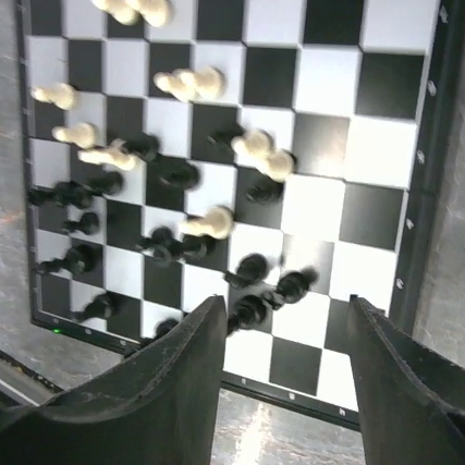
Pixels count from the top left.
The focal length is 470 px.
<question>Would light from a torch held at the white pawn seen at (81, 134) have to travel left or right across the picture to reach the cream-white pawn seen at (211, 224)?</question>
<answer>right</answer>
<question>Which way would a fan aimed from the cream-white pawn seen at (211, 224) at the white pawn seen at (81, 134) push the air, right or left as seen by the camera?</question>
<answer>left</answer>
